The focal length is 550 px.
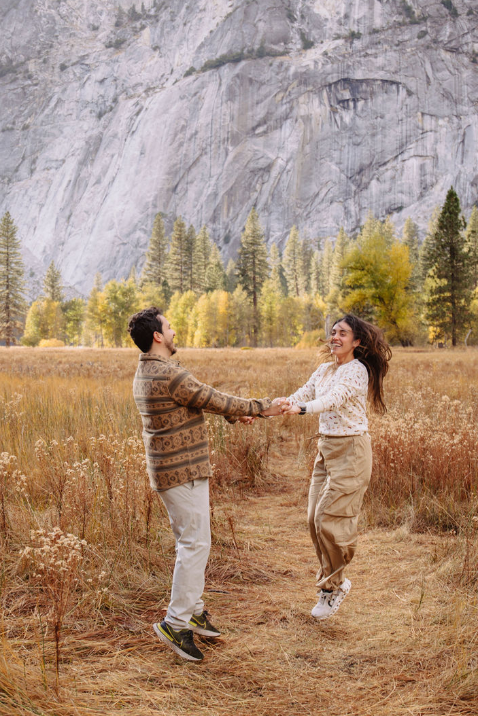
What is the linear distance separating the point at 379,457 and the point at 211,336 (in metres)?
54.5

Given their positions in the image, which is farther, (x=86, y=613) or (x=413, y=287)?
(x=413, y=287)

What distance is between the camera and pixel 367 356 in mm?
4412

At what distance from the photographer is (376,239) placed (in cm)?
3892

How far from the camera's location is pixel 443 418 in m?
8.39

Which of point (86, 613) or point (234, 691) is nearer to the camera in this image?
point (234, 691)

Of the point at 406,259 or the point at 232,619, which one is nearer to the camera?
the point at 232,619

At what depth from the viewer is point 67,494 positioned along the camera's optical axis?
4.99m

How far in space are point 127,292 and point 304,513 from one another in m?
54.7

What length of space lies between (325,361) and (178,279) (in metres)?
70.8

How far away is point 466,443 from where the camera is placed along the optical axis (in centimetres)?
648

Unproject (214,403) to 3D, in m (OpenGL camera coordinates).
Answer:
(-0.15, -0.27, -3.47)

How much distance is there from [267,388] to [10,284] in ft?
193

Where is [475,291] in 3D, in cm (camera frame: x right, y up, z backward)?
(2388, 676, -5525)

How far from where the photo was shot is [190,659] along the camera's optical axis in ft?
11.1

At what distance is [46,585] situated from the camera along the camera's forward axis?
323 centimetres

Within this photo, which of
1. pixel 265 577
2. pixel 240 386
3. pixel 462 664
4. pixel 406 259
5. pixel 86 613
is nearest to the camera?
pixel 462 664

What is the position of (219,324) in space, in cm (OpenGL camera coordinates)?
(-213, 379, -6047)

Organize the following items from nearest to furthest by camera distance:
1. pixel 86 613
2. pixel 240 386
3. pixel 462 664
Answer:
pixel 462 664
pixel 86 613
pixel 240 386

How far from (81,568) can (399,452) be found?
4.04 meters

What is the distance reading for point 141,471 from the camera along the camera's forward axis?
5.49 metres

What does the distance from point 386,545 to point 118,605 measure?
269 centimetres

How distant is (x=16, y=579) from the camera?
4.23m
